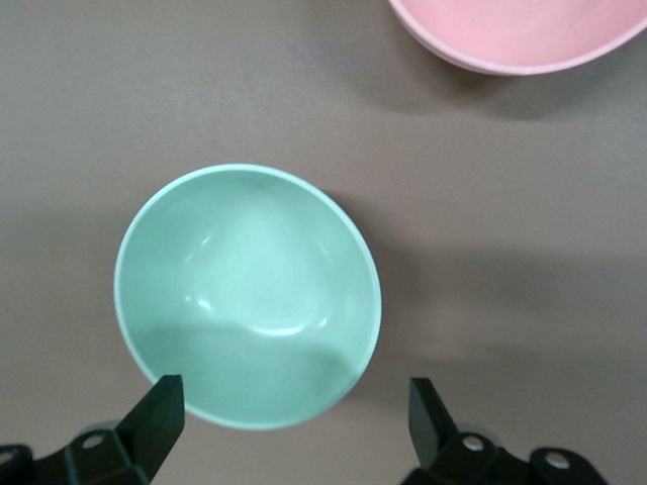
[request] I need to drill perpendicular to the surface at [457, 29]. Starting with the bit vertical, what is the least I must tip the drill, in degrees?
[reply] 25
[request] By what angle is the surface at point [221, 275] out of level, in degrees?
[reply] 25
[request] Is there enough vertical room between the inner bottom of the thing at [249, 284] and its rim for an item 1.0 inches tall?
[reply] yes
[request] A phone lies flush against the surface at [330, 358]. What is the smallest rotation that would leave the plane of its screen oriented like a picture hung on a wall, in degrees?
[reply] 31
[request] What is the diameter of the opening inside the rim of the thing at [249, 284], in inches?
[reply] 5.0
